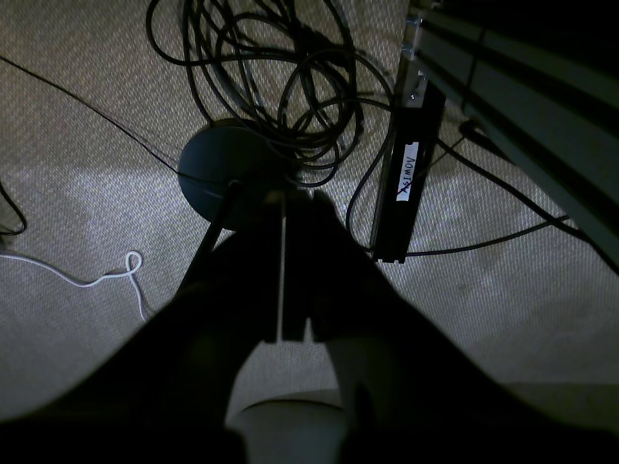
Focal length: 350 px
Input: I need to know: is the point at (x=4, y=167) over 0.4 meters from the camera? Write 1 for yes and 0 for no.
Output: 1
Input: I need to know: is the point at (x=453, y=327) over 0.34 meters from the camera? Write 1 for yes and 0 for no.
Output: 1
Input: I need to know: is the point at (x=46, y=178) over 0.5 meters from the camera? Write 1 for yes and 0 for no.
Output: 1
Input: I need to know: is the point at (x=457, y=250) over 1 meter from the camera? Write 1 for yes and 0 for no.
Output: 0
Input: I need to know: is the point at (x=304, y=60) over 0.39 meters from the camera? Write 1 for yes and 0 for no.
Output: 1
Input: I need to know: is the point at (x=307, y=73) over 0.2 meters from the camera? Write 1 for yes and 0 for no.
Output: 1
